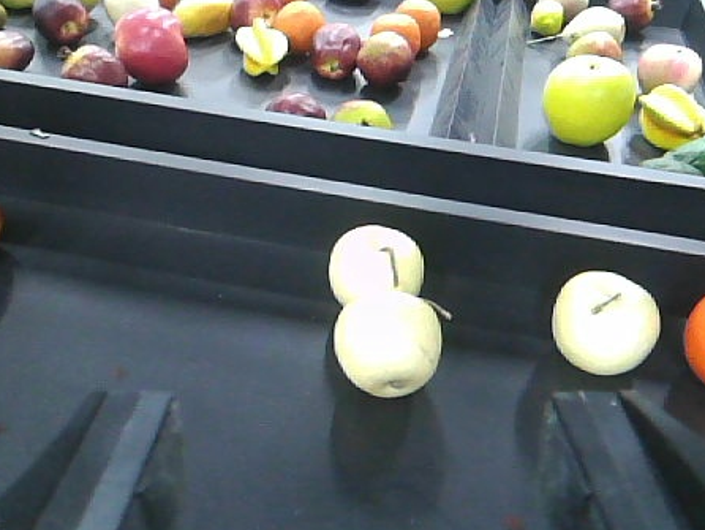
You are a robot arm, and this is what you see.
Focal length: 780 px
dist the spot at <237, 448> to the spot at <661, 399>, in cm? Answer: 33.3 centimetres
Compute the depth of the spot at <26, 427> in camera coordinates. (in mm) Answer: 569 millimetres
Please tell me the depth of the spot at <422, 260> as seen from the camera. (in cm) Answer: 67.3 centimetres
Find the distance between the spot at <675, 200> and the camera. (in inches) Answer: 30.4 inches
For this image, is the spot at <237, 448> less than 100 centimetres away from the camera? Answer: yes
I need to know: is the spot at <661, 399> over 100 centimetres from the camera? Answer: no
